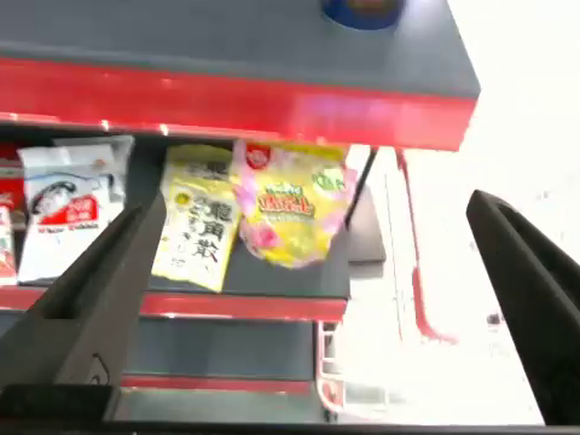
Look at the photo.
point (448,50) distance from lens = 304 mm
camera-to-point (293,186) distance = 543 mm
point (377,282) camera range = 1261 mm
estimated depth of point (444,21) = 328 mm
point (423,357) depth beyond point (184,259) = 546 mm
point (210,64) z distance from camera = 262 mm
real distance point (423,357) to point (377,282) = 253 mm
